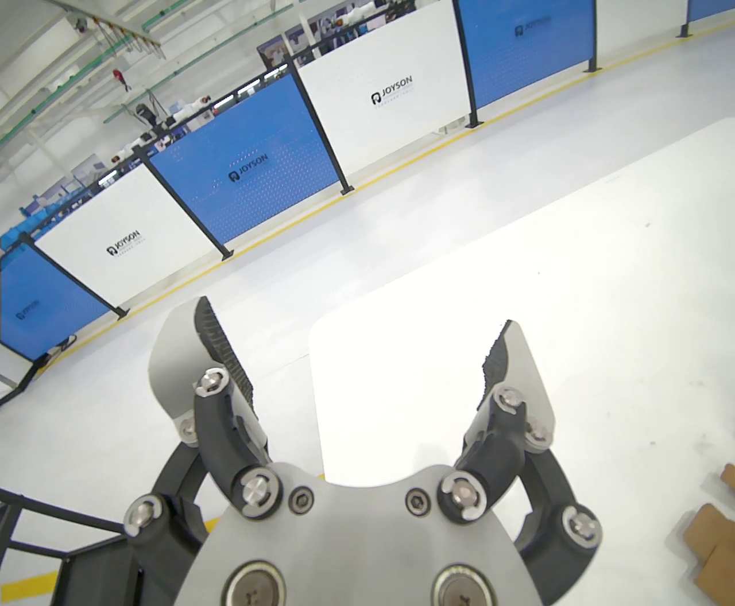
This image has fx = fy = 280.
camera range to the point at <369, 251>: 1.96 metres
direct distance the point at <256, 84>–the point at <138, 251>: 1.97 metres
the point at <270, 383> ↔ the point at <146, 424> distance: 0.92 metres
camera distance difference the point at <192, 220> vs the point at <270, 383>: 1.23 metres
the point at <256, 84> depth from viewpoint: 2.18 metres
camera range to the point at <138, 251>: 2.73 metres
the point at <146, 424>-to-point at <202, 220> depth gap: 1.08 metres
